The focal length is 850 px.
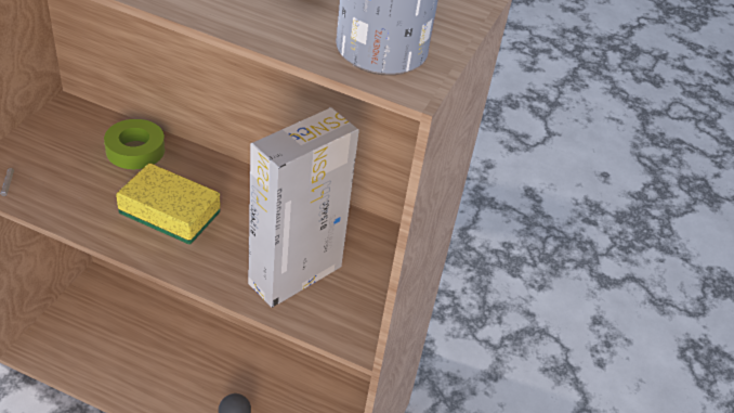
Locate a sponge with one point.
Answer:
(169, 203)

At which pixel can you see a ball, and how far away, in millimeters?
[234,410], 1031 millimeters

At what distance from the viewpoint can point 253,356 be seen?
44.62 inches

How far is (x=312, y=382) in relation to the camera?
1.114 meters

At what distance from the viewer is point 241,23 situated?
2.033 feet

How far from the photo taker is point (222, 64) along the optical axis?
2.882ft

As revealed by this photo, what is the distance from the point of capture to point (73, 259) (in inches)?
46.01

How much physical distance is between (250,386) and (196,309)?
0.477 ft

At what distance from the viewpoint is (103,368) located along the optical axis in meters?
1.098

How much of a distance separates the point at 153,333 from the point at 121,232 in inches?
12.40

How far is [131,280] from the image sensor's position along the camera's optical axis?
1202 millimetres

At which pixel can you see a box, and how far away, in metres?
[300,204], 0.743 metres

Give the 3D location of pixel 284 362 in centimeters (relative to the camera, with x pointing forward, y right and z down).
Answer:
(113.1, -10.9, 20.5)

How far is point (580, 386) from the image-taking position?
116.1 centimetres

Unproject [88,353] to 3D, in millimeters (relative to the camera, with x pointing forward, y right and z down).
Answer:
(1110, -356, 188)

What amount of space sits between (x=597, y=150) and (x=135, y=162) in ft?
2.968

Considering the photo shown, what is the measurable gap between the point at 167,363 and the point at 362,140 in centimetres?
44.4
